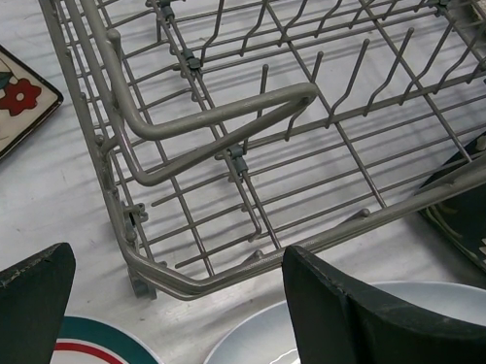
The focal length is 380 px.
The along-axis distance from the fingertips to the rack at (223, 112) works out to 1.4 cm.
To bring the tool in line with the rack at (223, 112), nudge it right.
